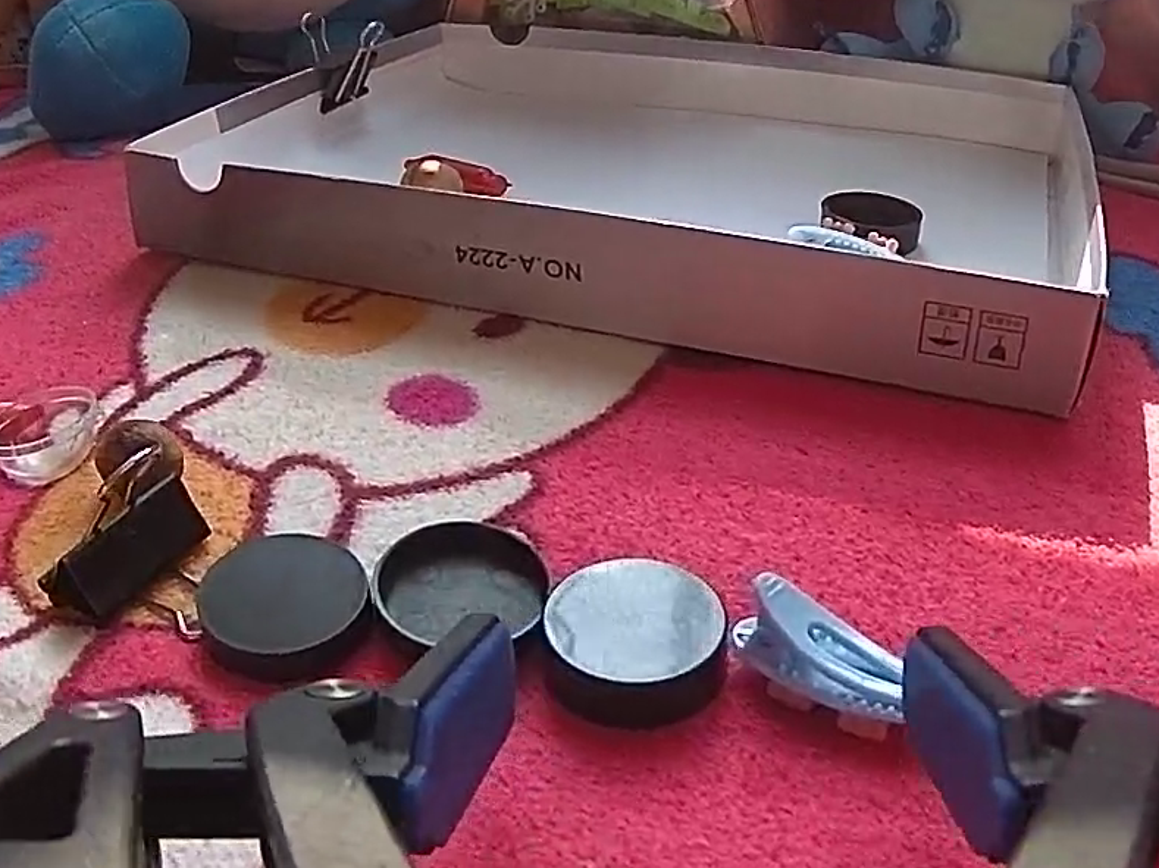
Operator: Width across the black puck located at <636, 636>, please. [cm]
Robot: 3.1cm
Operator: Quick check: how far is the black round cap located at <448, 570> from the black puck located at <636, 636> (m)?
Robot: 0.042m
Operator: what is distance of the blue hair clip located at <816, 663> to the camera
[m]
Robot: 0.180m
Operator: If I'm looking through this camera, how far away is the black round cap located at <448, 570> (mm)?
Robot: 204mm
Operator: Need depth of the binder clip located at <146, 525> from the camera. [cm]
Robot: 19.6cm
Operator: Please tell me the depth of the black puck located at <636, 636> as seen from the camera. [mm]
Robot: 186mm
